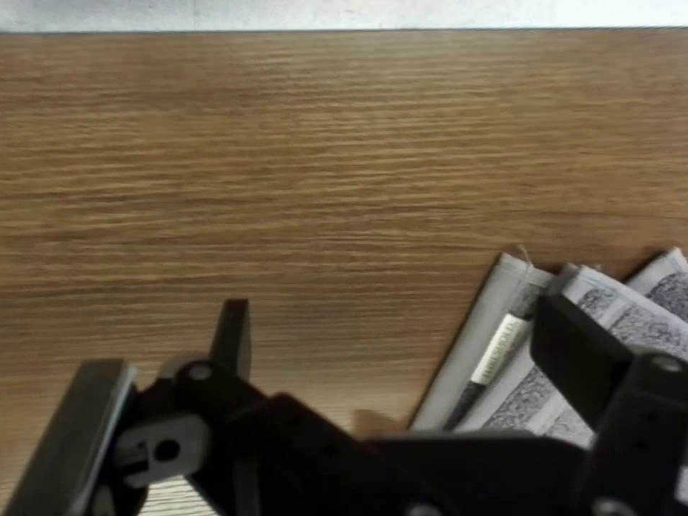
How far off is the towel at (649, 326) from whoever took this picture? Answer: 0.293 m
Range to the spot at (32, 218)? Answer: 0.230 m
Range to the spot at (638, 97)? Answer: 0.262 m
